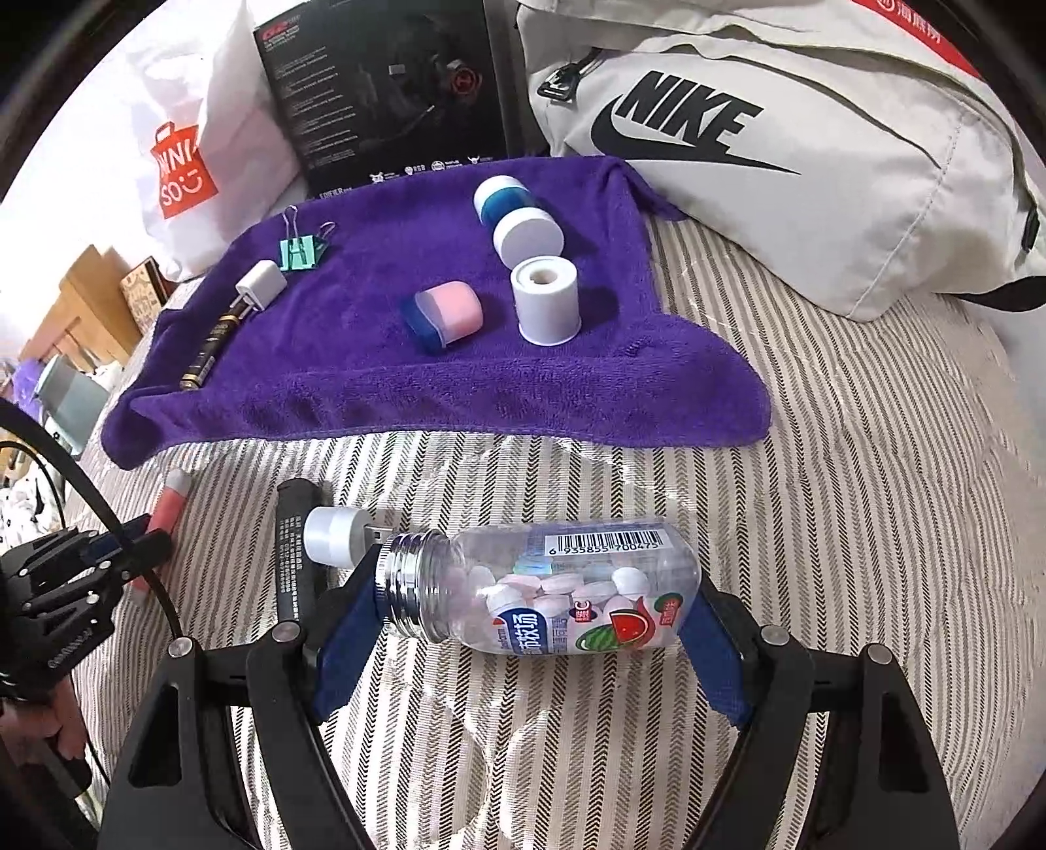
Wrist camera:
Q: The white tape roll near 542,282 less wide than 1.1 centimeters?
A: No.
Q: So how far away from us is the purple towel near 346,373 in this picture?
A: Depth: 14.0 centimeters.
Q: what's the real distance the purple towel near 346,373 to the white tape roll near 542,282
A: Roughly 9.2 centimeters in a straight line.
